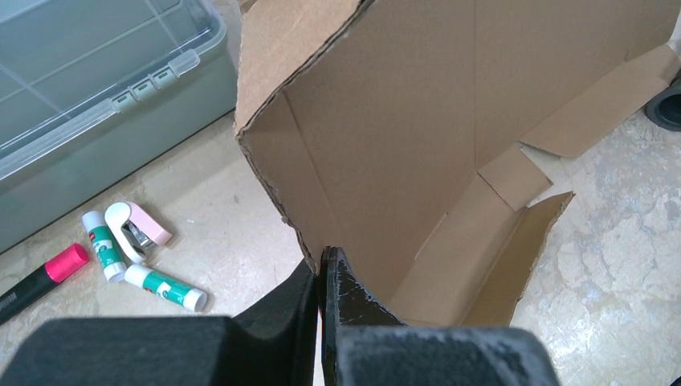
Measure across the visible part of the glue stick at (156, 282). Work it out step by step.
Actual size ≈ 8.5 cm
Edge pixels: (127, 269), (204, 304)
Size in pixels = sqrt((204 - 127)^2 + (304 - 269)^2) = 85 px
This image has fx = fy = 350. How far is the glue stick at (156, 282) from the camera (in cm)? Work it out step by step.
Distance = focal length * actual size / size in pixels = 350 * 8.5 / 85 = 35.0 cm
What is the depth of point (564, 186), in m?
0.36
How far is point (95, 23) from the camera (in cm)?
26.0
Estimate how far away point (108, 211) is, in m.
0.35
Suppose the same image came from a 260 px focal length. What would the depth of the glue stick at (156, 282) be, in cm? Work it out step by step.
Distance = focal length * actual size / size in pixels = 260 * 8.5 / 85 = 26.0 cm
